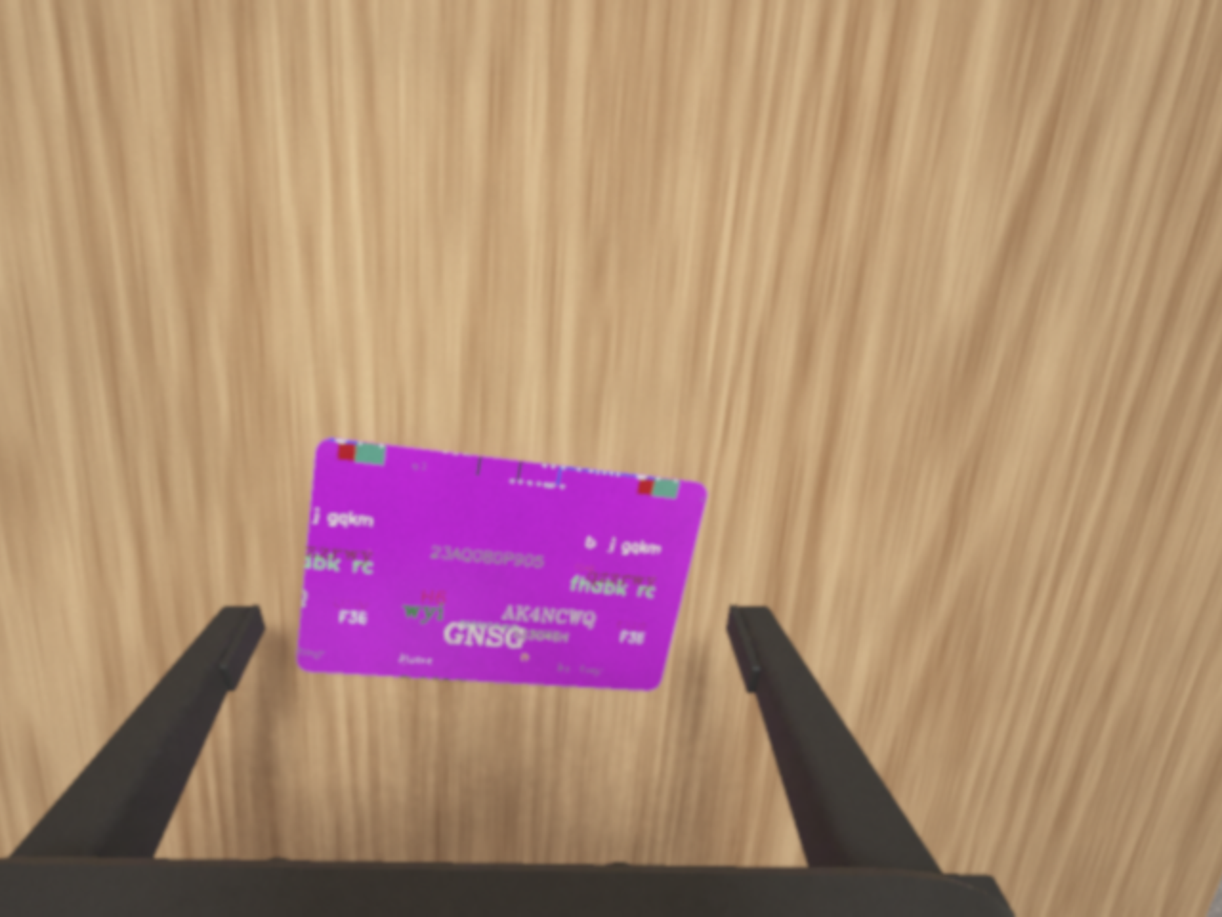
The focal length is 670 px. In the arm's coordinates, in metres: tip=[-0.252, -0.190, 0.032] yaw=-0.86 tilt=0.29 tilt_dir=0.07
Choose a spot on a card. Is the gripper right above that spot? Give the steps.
Card: pixel (491, 568)
Spot straight below the gripper: (480, 560)
Offset right in the image ~ 0.003 m
Offset up in the image ~ -0.003 m
Image right, in the arm's axes = (cos(yaw), sin(yaw)) = (cos(-0.86), sin(-0.86)) = (0.652, -0.758)
Image up, in the arm's axes = (-sin(yaw), cos(yaw)) = (0.758, 0.652)
Move = offset right * image right + offset up * image up = 0.003 * (0.652, -0.758) + (-0.003) * (0.758, 0.652) = (0.000, -0.004) m
New position = tip + move = (-0.252, -0.190) + (0.000, -0.004) = (-0.252, -0.194) m
Length of the move = sqrt(0.000**2 + (-0.004)**2) = 0.004 m
Lined up (within 0.02 m)? 0.004 < 0.02, so yes
